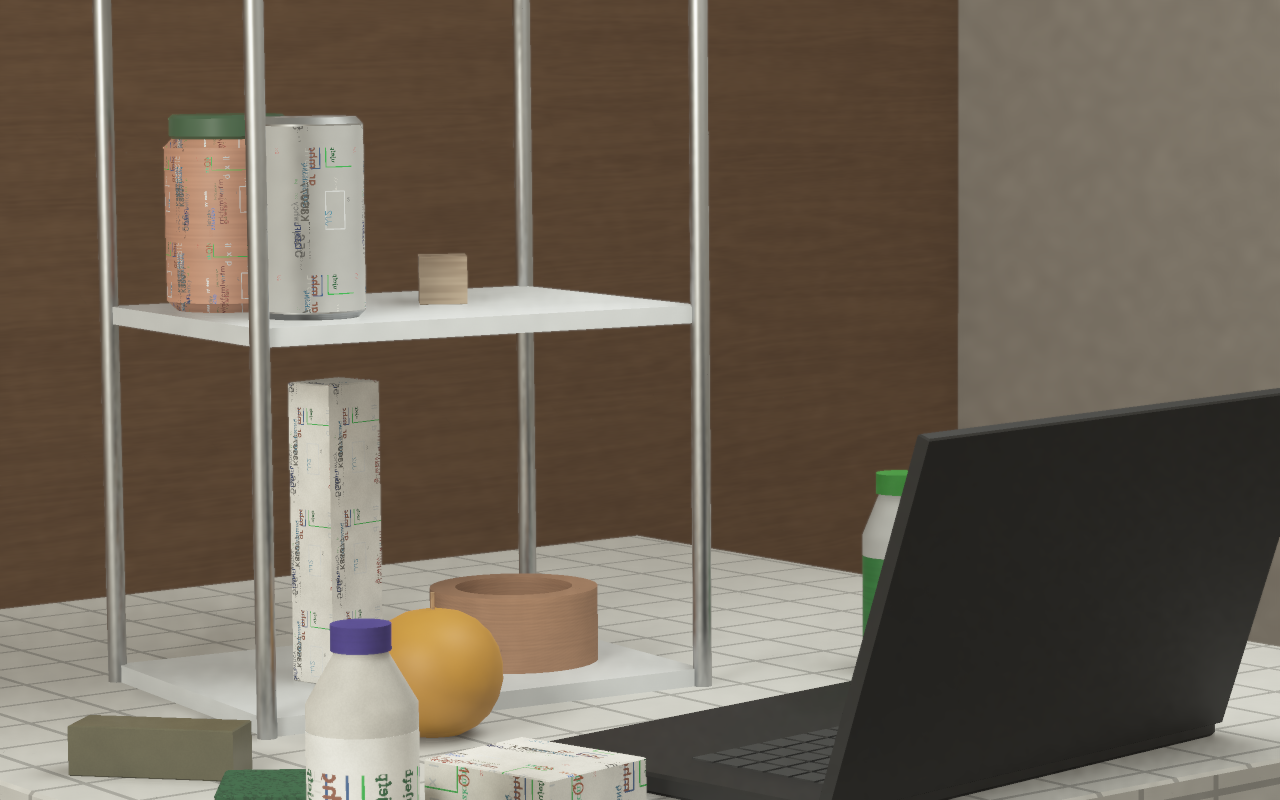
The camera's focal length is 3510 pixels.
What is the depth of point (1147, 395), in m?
6.06
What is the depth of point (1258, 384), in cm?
589.6
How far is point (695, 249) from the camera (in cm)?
220.5
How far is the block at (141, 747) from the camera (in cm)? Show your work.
Physical span: about 10.3 cm
Opposite edges: (68, 745), (251, 751)
Apparent span = sqrt((251 - 68)^2 + (751 - 745)^2) = 183 px
Depth = focal length * physical span / apparent span = 3510 * 10.3 / 183 = 197.6 cm
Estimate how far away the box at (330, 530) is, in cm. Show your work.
Physical span: about 5.6 cm
Opposite edges: (291, 531), (380, 529)
Apparent span = sqrt((380 - 291)^2 + (531 - 529)^2) = 89 px
Depth = focal length * physical span / apparent span = 3510 * 5.6 / 89 = 220.9 cm
